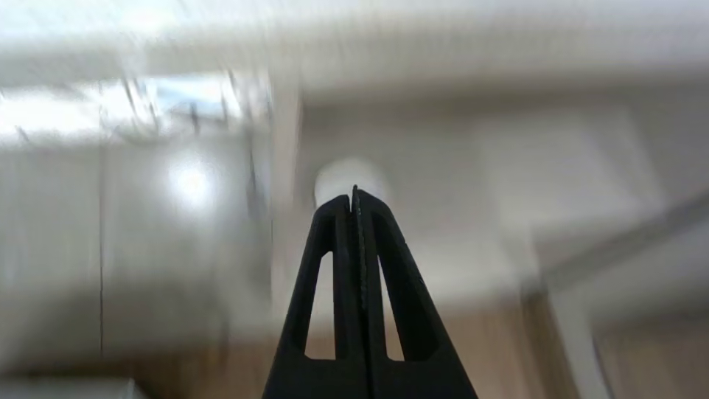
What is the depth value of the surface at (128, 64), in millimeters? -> 231
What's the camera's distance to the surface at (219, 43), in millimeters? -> 233
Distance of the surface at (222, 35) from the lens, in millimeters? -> 230
